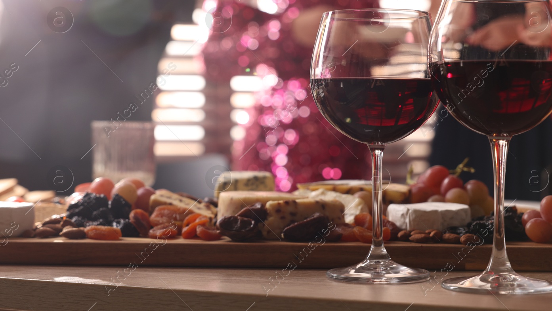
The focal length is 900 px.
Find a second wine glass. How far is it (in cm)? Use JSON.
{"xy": [373, 102], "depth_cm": 68.0}
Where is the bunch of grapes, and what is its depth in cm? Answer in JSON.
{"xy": [452, 190], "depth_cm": 81.2}
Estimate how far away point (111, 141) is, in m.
1.12
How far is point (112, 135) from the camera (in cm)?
112.5
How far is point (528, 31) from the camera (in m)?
0.63
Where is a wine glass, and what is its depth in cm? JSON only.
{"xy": [499, 90], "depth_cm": 62.8}
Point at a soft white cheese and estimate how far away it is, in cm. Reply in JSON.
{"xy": [428, 215], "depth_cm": 74.3}
